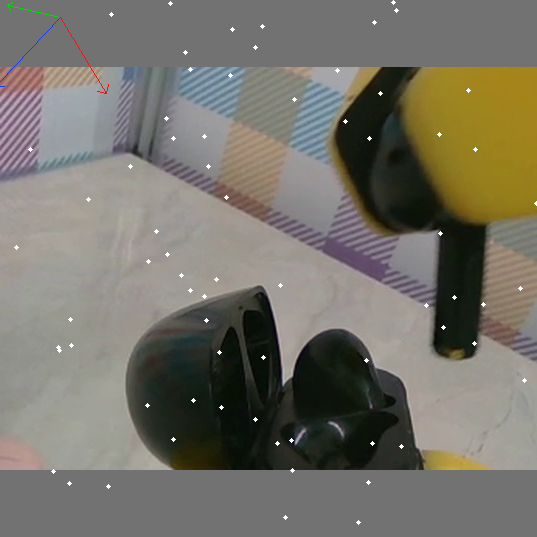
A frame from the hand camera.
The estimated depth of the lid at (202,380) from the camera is 0.068m.
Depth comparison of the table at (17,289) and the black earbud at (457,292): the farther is the table.
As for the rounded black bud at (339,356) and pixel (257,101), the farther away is pixel (257,101).
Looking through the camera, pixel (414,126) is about 0.057m away.
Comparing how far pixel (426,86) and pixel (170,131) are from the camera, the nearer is pixel (426,86).
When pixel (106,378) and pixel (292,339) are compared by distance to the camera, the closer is pixel (106,378).
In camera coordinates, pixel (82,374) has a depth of 0.448m.
